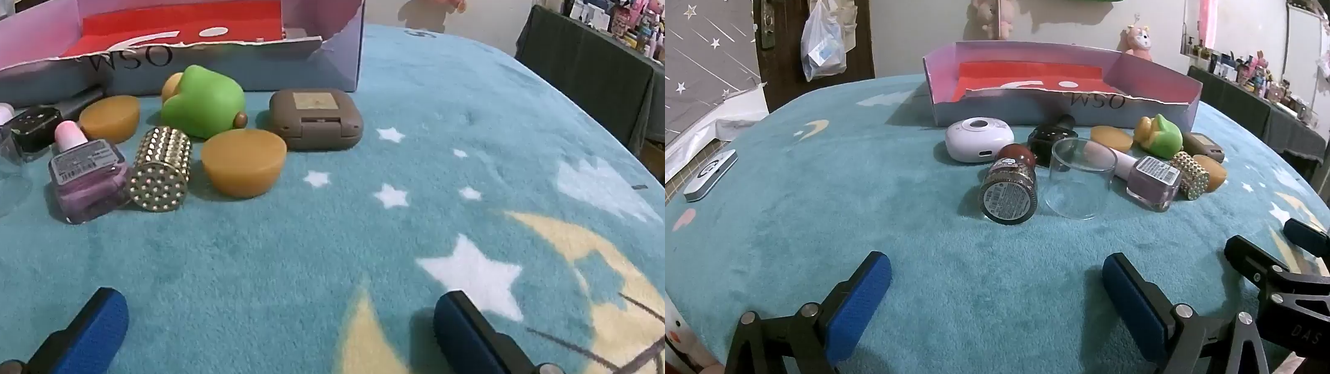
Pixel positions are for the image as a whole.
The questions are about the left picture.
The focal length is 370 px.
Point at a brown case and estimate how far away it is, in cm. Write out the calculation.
Position in the image: (316, 121)
Endpoints: (269, 120), (362, 120)
Apparent size = 362 - 269 = 93 px
True size: about 4.8 cm
Depth = focal length * true size / apparent size = 370 * 4.8 / 93 = 19.1 cm
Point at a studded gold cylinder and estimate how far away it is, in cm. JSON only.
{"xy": [161, 172], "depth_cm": 14.0}
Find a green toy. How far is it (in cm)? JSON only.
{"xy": [206, 100], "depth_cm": 18.2}
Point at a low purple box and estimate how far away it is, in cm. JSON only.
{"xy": [241, 56], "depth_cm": 22.3}
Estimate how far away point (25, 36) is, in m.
0.28
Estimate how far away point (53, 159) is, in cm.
14.6
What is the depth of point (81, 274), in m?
0.12
